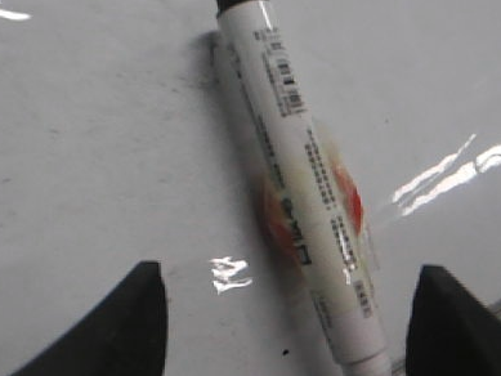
Operator: How much further along its pointing direction must the tool tip go to reach the level of the marker @ [326, 242]?
Robot: Around 5.0 centimetres.
Operator: How much further along its pointing direction must the tool tip go to reach the level of the whiteboard @ [492, 36]?
Robot: Around 14.0 centimetres.
Operator: Should you shift left or right to be lined up with the marker @ [326, 242]?
Robot: Right.
Operator: Work out how much the end effector should move sideways and vertically to point at the whiteboard @ [492, 36].
Robot: Right: 7.9 centimetres / up: 1.9 centimetres.
